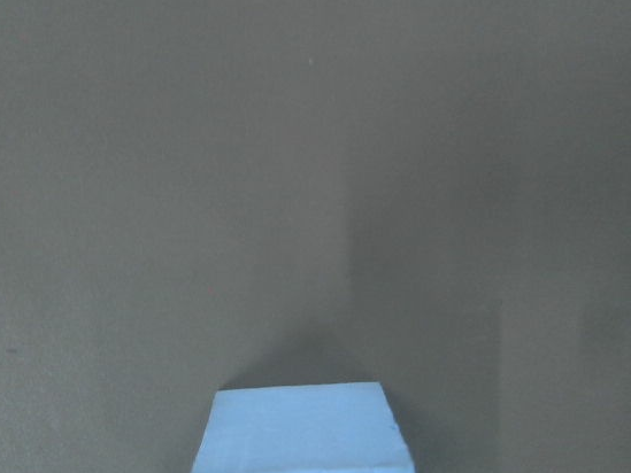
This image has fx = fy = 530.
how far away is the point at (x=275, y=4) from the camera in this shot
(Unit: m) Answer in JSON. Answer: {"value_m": 0.182}
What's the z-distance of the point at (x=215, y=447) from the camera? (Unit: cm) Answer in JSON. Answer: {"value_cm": 16.0}
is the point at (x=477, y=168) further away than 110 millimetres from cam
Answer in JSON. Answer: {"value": true}
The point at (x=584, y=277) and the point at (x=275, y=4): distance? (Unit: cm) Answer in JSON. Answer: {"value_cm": 14.9}
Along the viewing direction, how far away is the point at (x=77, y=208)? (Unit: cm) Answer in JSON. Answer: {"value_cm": 18.9}
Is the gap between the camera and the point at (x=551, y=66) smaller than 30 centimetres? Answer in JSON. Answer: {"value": true}
